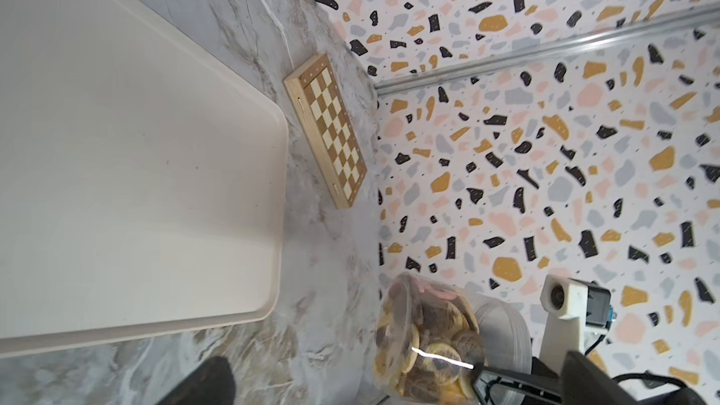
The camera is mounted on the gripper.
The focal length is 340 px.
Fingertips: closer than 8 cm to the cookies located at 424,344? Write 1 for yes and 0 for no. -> 0
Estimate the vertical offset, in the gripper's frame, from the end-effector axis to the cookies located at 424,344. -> down 11.5 cm
